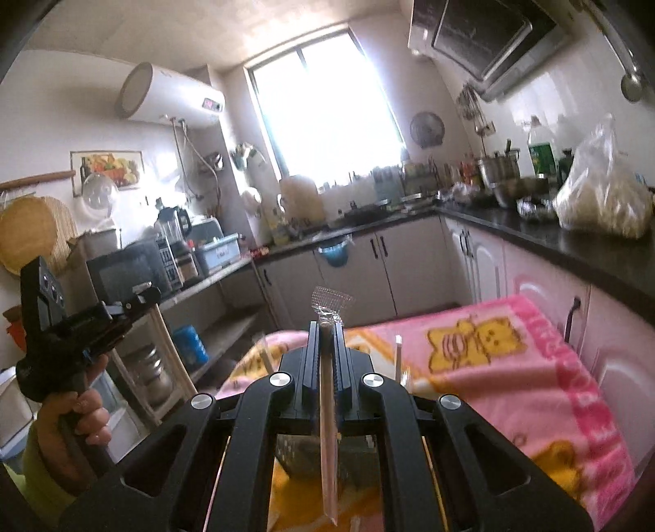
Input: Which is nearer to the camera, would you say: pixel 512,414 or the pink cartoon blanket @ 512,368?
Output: pixel 512,414
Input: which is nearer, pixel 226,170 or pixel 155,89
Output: pixel 155,89
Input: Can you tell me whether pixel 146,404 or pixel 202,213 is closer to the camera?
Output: pixel 146,404
